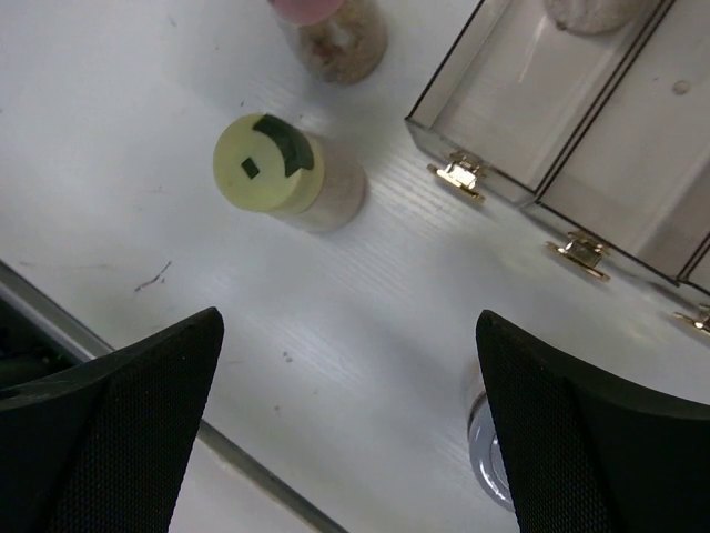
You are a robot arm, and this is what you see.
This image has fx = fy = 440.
Operator: sideways move needed to align with the metal rail at 255,478? Give it in cm.
Robot: 7.8 left
Operator: Give me the side offset to the yellow-capped bottle at 263,162, measured from the fingertips. Give it in cm.
Robot: 4.2 left
